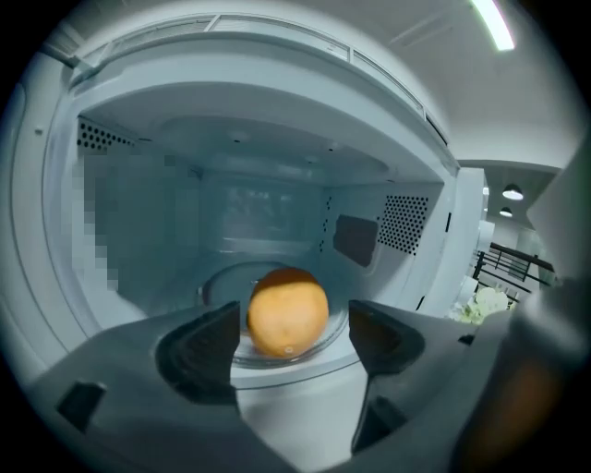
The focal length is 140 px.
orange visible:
1.
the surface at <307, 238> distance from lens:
14 in.
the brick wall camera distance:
No brick wall visible.
